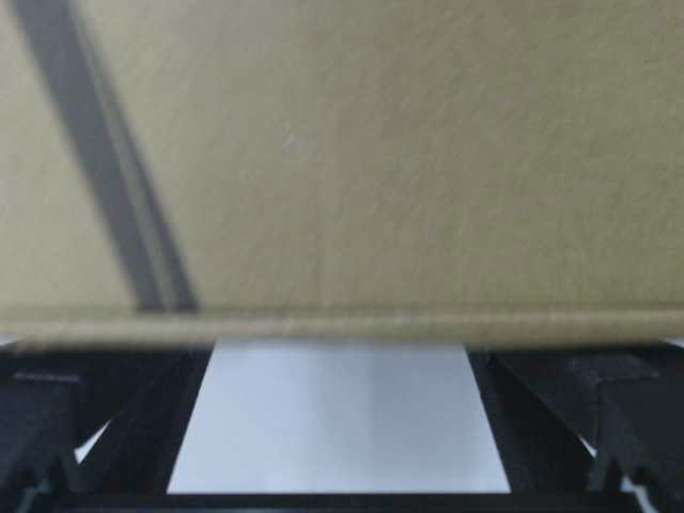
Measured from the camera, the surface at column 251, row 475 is 19 cm away.
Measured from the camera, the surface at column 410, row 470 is 19 cm away.
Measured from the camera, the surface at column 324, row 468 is 19 cm away.
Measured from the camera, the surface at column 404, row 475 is 19 cm away.
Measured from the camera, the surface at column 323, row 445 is 19 cm away.
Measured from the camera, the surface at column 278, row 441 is 19 cm away.
